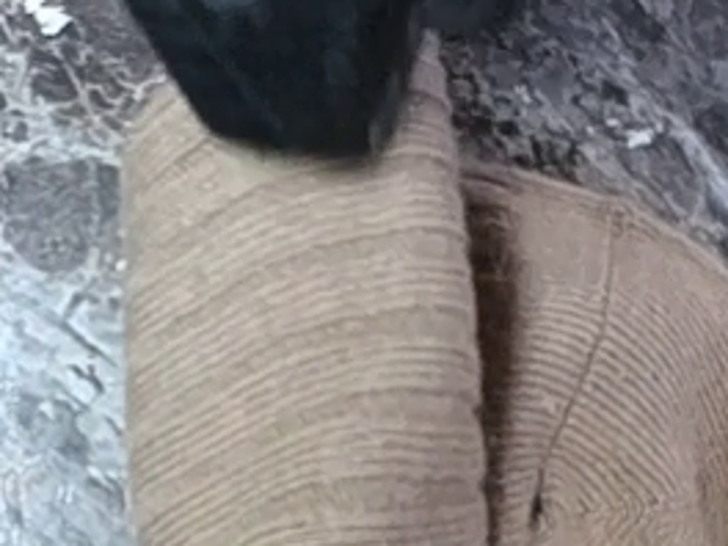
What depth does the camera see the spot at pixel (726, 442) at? About 9.9 cm
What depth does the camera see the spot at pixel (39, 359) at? About 10.7 cm
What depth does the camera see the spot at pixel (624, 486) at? About 9.5 cm
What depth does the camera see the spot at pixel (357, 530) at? About 6.9 cm
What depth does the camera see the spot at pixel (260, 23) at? About 7.0 cm
